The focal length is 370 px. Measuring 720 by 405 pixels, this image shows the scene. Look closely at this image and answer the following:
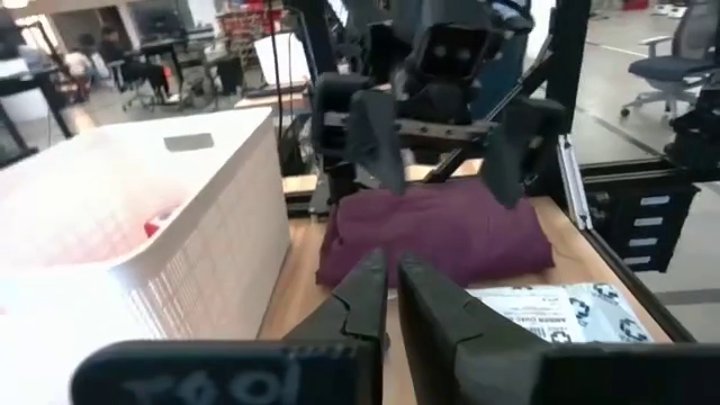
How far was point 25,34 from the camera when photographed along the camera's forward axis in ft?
11.572

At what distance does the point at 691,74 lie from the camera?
9.672ft

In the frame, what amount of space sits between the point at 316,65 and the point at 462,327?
1.837ft

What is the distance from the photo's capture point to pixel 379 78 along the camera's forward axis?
37.8 cm

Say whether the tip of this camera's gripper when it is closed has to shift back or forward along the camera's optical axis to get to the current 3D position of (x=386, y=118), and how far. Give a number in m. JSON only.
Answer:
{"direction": "forward", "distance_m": 0.143}

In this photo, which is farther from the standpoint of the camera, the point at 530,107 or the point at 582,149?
the point at 582,149

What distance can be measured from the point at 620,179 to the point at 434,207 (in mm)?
353

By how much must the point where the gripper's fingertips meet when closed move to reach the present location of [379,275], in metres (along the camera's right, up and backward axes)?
(-0.006, 0.003, 0.024)

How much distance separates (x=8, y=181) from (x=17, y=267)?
0.347 ft

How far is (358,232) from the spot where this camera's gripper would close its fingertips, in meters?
0.404

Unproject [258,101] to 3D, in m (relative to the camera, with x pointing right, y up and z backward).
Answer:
(-0.469, 0.467, -1.633)

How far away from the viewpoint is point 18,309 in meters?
0.250

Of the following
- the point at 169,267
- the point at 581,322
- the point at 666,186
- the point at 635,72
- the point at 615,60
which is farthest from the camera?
the point at 615,60

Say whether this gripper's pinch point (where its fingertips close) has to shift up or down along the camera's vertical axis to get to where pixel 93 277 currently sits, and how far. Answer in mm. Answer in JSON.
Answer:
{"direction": "down", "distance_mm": 27}

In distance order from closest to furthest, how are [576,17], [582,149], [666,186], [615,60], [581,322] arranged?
[581,322] < [576,17] < [666,186] < [582,149] < [615,60]

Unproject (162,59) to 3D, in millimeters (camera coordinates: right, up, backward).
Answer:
(-2663, 1951, -4803)

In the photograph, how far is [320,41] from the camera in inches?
21.66

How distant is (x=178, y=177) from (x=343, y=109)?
432 millimetres

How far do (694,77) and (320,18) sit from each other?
380.5 centimetres

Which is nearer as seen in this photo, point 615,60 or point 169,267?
point 169,267

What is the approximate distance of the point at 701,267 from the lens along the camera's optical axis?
5.724 feet

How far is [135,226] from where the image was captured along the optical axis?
1.987ft

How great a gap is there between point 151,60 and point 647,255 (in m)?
5.635

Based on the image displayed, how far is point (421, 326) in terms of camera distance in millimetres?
75

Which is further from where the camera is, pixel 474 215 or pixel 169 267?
pixel 474 215

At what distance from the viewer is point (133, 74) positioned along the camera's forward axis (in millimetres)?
4798

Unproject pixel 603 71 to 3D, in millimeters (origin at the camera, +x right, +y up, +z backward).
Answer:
(2828, 1576, -4230)
